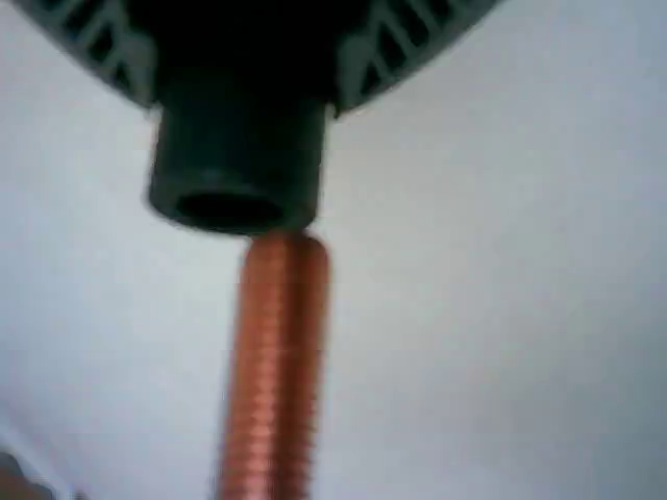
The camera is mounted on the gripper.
What is the distance between the camera and the spot at <231, 111>? Give it in inches. -> The camera is 2.7 in from the spot at <231, 111>.
If you stretched a string from the spot at <223, 144> straight to the sleeve at <235, 157>, how long would it be? Give it in inches. -> Just about 0.1 in.
please estimate depth for the sleeve at <235, 157>
Give it in inches. -> The depth is 2.7 in.
Say the depth of the spot at <203, 140>. Give it in inches. -> 2.7 in.
What's the camera depth reading for the spot at <223, 144>? Give it in inches. -> Depth: 2.7 in.
How far away from the viewer does the spot at <155, 66> sit? Give it in inches. -> It's roughly 3.0 in from the lens.
Checking: how far is the spot at <203, 140> from the spot at <231, 111>? Give it in inches. -> approx 0.2 in
